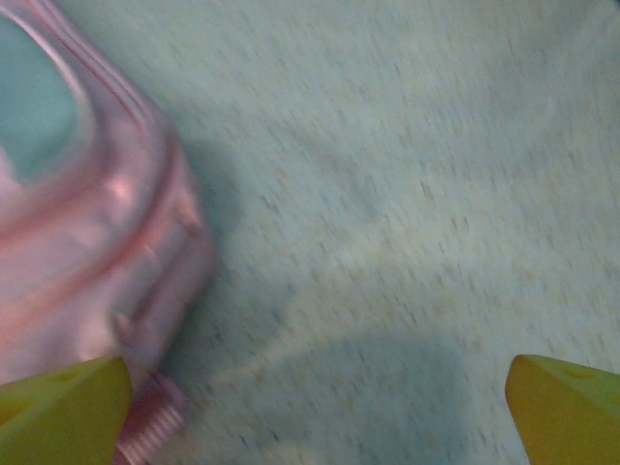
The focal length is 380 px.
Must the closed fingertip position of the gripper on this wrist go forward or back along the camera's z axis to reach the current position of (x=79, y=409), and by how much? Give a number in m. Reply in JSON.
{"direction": "back", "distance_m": 0.018}

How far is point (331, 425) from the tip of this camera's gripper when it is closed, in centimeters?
6.5

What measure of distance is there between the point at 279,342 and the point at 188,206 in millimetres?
67

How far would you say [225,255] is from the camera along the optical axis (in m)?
0.178

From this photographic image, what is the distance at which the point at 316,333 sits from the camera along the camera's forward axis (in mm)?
163

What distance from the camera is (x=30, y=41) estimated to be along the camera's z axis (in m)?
0.153

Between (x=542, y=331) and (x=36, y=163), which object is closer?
(x=36, y=163)

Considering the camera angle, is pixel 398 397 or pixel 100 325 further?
pixel 398 397

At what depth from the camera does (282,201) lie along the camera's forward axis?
0.197m

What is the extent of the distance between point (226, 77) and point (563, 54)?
0.862ft

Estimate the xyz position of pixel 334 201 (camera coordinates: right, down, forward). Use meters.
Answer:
(0.012, -0.018, 0.200)

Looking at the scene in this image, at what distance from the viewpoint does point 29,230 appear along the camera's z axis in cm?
11.6

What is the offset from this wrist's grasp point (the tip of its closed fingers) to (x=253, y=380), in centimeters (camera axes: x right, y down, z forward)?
(-2.5, 2.3, 5.8)

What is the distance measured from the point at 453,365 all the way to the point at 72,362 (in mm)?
141

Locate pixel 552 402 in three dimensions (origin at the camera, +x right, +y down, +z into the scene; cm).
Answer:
(4.9, 3.4, 7.7)

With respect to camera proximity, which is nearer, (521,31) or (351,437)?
(351,437)

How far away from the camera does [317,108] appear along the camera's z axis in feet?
0.774

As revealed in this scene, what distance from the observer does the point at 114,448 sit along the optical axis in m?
0.088

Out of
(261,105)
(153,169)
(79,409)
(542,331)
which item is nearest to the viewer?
(79,409)

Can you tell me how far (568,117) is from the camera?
10.06 inches

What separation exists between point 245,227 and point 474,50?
23.1 cm

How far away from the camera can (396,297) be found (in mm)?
175

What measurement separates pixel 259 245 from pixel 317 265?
3.0 cm

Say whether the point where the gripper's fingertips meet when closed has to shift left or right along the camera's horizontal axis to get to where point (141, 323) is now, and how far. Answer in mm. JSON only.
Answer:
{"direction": "left", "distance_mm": 56}

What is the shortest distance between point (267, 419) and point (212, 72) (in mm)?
209

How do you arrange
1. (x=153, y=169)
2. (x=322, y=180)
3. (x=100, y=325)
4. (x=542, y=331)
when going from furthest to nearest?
(x=322, y=180) → (x=542, y=331) → (x=153, y=169) → (x=100, y=325)

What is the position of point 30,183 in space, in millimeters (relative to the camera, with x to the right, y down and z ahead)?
(-89, -17, 119)
